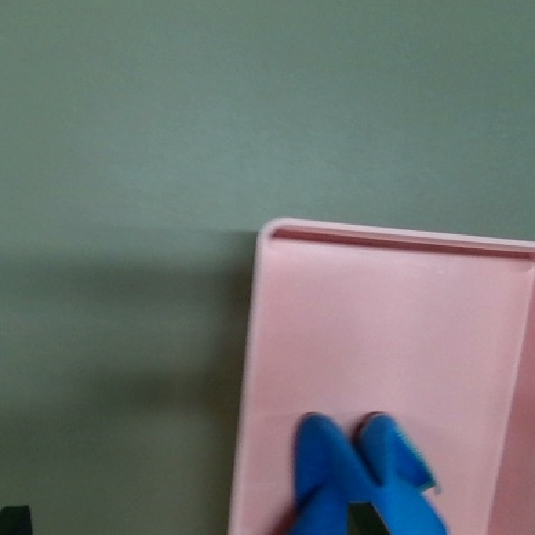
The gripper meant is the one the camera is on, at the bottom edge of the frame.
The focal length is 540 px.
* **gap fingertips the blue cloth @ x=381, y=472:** 24.3 centimeters
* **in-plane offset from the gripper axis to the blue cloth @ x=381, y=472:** right by 12.0 centimeters, down by 7.2 centimeters
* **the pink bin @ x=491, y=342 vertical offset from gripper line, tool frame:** up by 0.8 centimeters
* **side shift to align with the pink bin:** right by 22.8 centimeters
